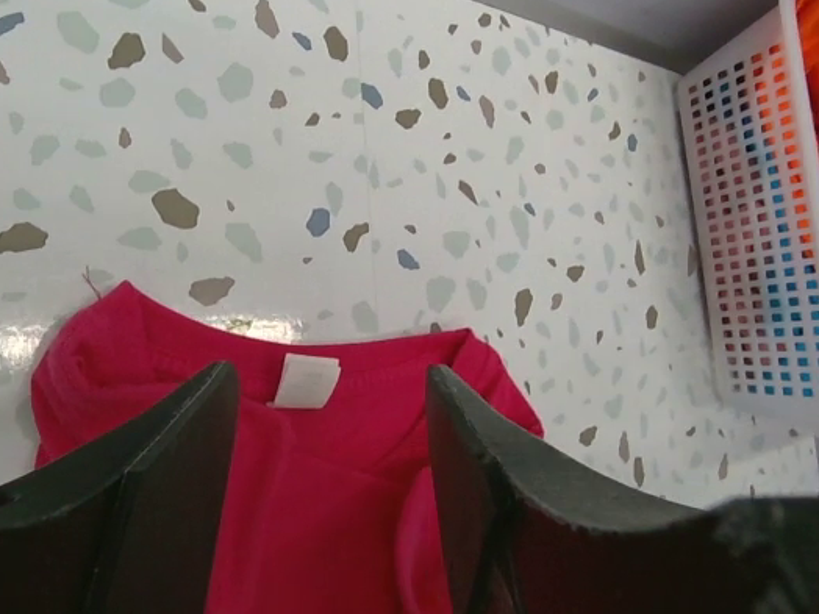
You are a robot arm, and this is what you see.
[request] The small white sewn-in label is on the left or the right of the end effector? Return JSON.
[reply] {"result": "left"}
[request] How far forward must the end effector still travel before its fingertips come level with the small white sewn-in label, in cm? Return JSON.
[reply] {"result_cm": 6.3}
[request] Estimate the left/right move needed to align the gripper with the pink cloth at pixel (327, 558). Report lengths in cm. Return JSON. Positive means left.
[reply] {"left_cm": 0.8}
